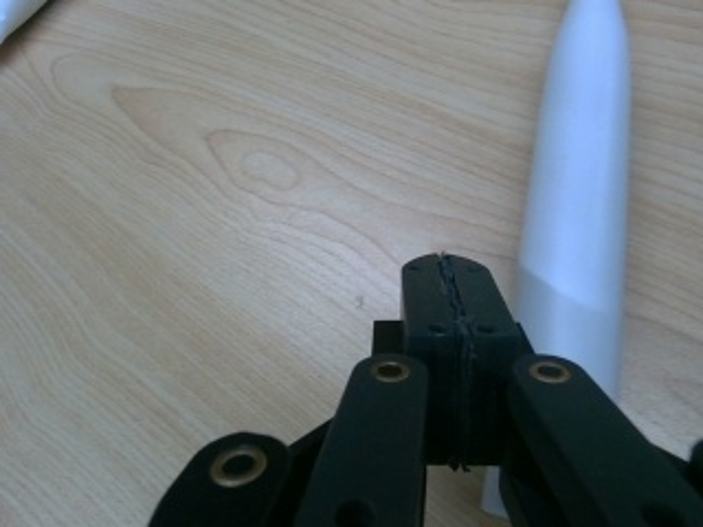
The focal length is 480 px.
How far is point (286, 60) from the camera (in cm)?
18.3
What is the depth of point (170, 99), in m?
0.186
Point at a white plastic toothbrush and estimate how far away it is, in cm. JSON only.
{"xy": [578, 187], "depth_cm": 12.8}
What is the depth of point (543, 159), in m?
0.137
